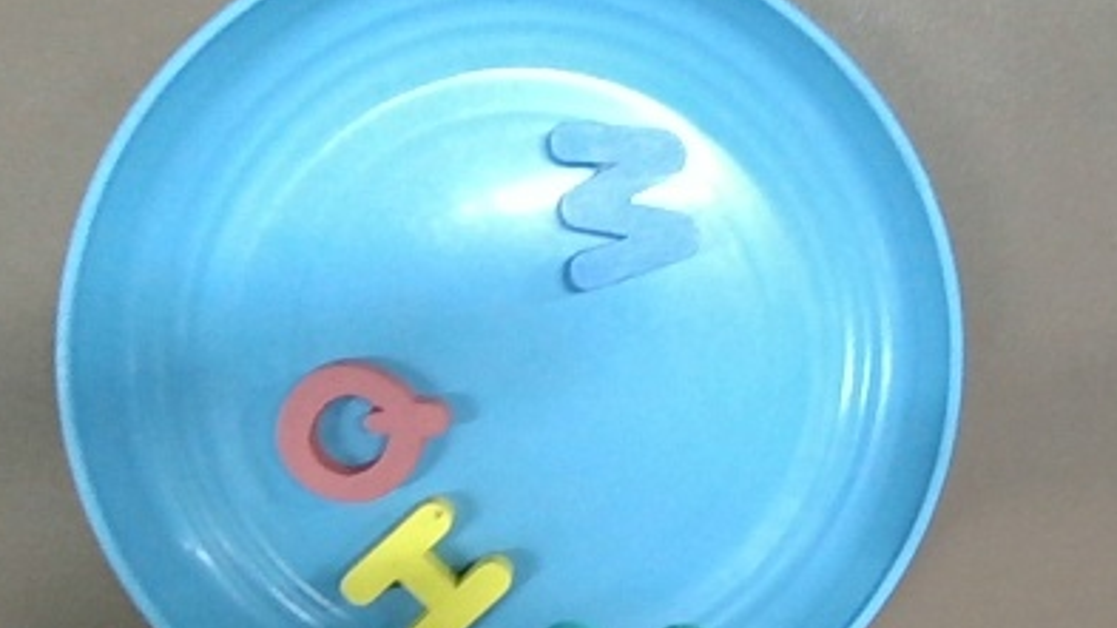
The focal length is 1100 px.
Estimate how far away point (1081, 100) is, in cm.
27.7
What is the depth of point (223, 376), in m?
0.249
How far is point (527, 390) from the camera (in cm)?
26.3
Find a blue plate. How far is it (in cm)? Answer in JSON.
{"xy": [703, 439], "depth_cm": 27.0}
